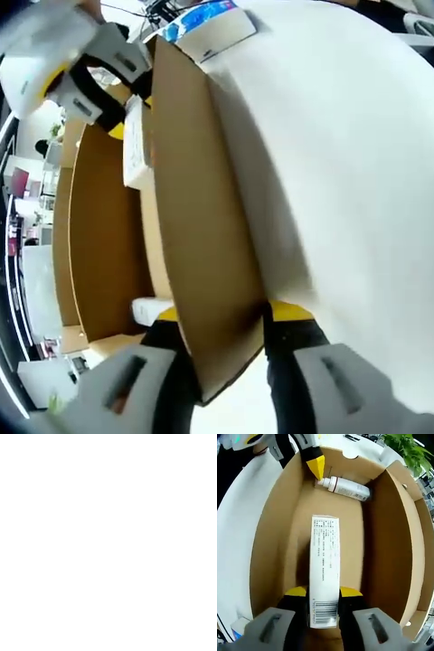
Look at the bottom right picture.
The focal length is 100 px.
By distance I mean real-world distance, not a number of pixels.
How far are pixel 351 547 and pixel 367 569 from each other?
0.171 feet

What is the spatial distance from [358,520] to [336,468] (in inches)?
4.40

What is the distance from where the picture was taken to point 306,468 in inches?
5.83

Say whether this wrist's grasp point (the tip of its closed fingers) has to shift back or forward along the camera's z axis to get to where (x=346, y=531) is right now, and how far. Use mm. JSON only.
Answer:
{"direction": "forward", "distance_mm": 40}

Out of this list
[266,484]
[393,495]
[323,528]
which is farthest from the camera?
[266,484]

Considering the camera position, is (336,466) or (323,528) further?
(336,466)

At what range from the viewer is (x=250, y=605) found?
10.3cm

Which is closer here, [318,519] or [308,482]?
[318,519]

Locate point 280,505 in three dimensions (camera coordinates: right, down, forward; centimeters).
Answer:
(-4.8, -4.0, 8.7)

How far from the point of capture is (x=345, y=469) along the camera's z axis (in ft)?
0.455

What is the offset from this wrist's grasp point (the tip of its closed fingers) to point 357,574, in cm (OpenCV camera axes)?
(5.5, -0.3, 2.7)

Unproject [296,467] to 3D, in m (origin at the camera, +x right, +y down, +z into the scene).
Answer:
(-0.038, -0.105, 0.097)

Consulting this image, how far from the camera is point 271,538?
0.270ft

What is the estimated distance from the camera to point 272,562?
3.56 inches

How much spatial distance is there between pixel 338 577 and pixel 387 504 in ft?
0.459

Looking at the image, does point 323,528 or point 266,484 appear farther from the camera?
point 266,484

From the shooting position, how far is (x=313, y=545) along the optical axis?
84 mm

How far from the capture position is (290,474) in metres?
0.088

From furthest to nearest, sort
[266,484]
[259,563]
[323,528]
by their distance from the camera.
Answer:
[266,484] > [323,528] > [259,563]

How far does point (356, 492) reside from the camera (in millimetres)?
166

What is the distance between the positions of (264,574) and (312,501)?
0.480ft

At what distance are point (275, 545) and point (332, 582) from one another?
7.1 centimetres

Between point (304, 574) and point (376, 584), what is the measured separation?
11.8cm

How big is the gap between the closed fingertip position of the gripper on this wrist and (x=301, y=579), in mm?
39

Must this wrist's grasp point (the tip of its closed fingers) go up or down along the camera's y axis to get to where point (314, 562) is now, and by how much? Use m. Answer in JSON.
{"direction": "up", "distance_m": 0.041}

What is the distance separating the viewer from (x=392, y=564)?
0.354 feet

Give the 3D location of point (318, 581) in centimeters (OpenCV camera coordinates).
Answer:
(-0.6, 3.3, 7.8)
